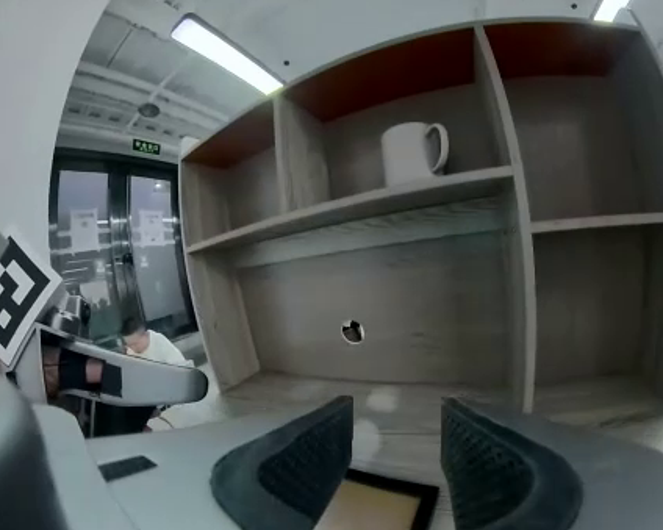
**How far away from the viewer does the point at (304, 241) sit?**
Approximately 48.7 cm.

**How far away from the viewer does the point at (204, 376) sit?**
Approximately 17.4 cm.

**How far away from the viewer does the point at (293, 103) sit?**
Approximately 37.5 cm.

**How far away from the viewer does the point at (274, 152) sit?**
Approximately 53.0 cm.

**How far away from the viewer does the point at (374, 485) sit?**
Approximately 20.2 cm.

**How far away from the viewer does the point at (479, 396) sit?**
Approximately 30.5 cm.

